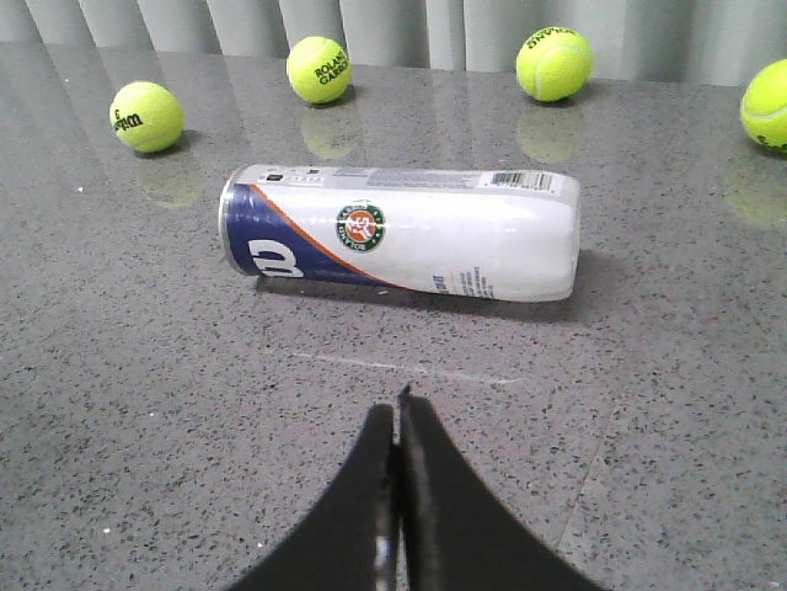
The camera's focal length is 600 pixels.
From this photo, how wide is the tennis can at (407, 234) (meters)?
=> I'd say 0.071 m.
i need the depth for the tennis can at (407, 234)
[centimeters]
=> About 34.0 cm from the camera.
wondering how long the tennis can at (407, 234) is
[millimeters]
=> 212 mm, roughly.
